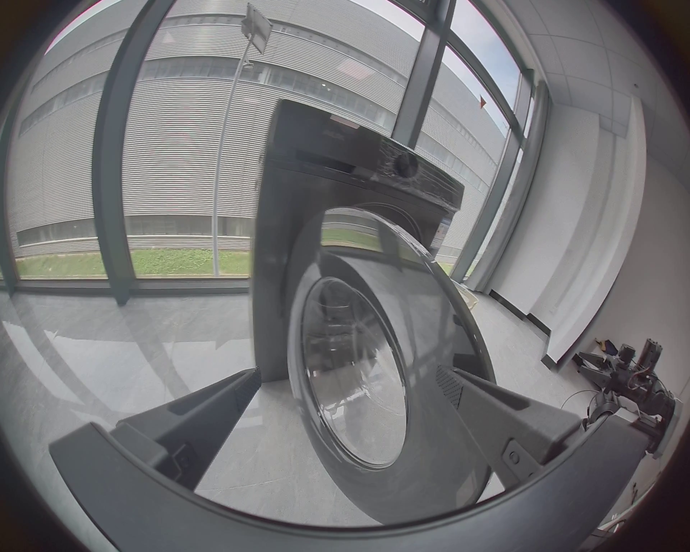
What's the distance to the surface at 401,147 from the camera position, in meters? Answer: 0.358 m from the camera.
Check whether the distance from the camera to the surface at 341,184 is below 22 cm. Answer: no
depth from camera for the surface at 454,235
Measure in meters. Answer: Close to 1.730 m.
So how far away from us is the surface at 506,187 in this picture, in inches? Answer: That's 60.9 in.
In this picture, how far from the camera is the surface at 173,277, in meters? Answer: About 0.831 m.
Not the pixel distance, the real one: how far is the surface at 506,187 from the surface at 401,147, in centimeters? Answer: It's about 218.0 cm.
